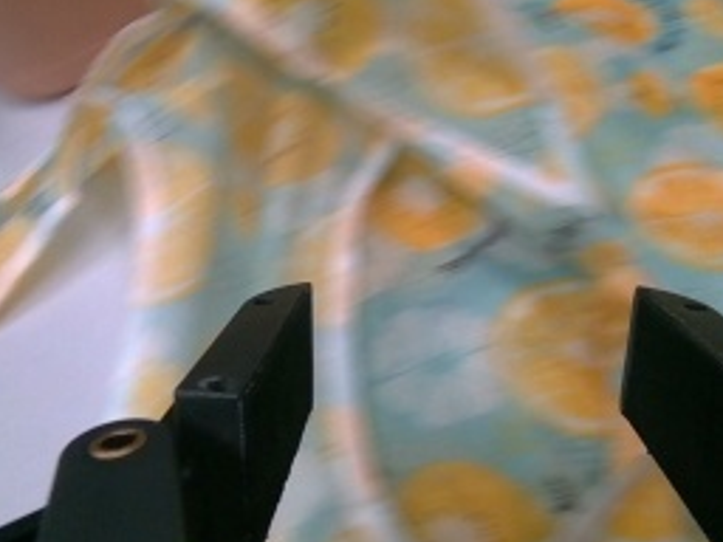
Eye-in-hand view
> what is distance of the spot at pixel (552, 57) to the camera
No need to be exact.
It's 231 mm away.
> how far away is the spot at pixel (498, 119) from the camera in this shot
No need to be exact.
226 mm.
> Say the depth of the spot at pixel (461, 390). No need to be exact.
176 mm from the camera.
